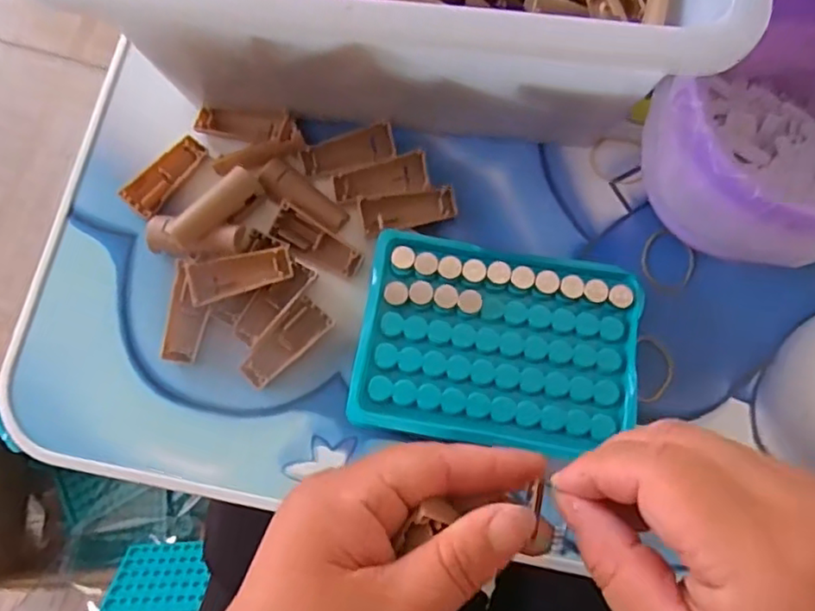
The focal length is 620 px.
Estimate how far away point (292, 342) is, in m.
0.304
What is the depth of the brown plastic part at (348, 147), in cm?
33.2
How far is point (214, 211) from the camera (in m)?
0.307
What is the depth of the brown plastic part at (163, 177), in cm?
33.0
